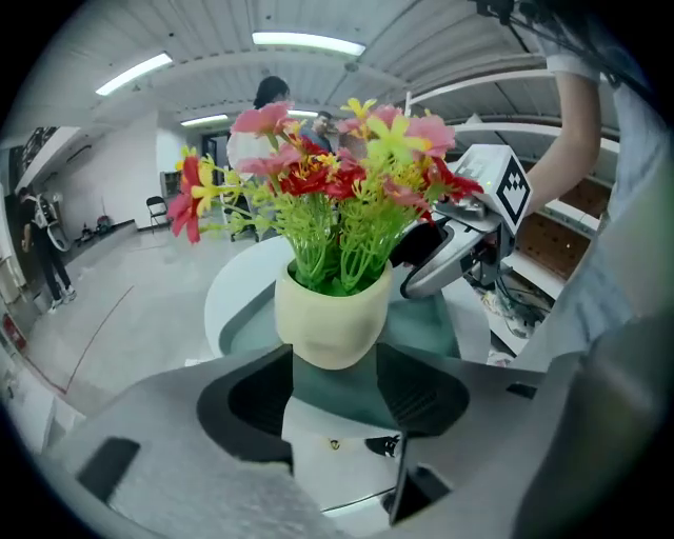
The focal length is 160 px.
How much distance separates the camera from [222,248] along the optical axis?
182.7 centimetres

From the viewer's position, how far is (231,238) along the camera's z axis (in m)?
2.016

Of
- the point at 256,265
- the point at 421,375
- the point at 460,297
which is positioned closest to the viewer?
the point at 421,375

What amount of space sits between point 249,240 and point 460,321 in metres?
2.399

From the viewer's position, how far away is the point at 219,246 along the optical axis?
6.147 feet

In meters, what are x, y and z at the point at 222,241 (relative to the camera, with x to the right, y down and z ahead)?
(-1.658, -0.391, 2.002)

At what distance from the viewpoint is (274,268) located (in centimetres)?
28.0

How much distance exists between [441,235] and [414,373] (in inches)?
5.93

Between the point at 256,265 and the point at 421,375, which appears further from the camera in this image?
the point at 256,265

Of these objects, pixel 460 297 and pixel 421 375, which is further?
pixel 460 297

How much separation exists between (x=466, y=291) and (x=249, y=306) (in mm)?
348

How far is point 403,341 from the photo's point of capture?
164 millimetres

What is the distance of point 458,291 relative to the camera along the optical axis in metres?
0.240

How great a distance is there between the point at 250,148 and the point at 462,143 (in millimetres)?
1872

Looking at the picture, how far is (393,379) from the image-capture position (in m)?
0.077

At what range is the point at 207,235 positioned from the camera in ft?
7.185

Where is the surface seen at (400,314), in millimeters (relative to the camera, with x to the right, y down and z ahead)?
(85, 62, 200)

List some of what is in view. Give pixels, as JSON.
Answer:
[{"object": "pot", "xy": [332, 321]}]
